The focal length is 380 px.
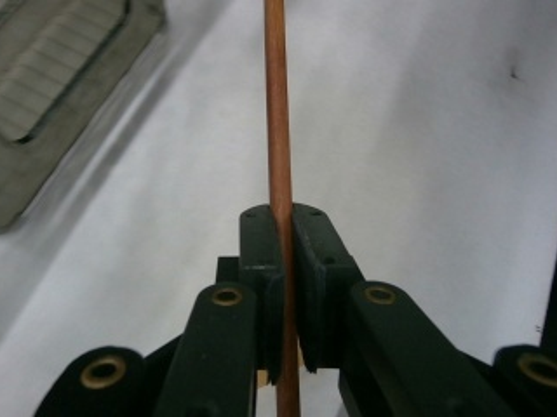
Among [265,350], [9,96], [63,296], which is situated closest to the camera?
[265,350]

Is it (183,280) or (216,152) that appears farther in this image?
(216,152)

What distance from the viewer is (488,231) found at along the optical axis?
7.92 inches

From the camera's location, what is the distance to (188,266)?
0.170 metres

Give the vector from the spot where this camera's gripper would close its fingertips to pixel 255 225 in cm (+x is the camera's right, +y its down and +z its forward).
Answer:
(-0.7, -0.2, -1.6)

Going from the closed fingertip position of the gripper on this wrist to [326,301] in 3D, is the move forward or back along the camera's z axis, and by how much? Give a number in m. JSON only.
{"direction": "back", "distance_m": 0.035}

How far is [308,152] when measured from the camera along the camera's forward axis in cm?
19.9

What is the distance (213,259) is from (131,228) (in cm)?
4.1

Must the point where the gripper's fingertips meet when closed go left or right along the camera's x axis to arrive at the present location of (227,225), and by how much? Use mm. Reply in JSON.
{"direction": "left", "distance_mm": 26}

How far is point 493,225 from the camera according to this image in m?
0.203

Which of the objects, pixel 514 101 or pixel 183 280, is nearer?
pixel 183 280

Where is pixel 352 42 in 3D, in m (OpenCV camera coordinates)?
(0.043, -0.099, 0.227)

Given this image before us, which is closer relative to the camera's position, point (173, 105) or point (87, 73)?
point (87, 73)

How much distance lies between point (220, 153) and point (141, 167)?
39mm

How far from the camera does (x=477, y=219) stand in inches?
7.98

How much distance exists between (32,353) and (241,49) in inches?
7.21

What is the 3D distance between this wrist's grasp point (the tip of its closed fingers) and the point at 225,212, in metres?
0.073

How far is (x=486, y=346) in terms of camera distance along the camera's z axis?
18.2 cm

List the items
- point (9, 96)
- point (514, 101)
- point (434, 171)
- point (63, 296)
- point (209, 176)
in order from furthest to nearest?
point (514, 101), point (434, 171), point (209, 176), point (63, 296), point (9, 96)

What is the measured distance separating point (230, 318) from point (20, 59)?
0.401ft

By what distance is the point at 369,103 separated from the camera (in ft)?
0.705

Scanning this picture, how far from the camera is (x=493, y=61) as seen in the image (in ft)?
0.785

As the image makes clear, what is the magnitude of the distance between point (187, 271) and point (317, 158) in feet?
0.287

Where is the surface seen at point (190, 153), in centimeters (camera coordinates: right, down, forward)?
(-4.5, -2.8, 18.7)

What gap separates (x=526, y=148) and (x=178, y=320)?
0.687 feet

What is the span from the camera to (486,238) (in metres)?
0.200

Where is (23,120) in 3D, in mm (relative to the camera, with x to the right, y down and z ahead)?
(-98, -34, 136)
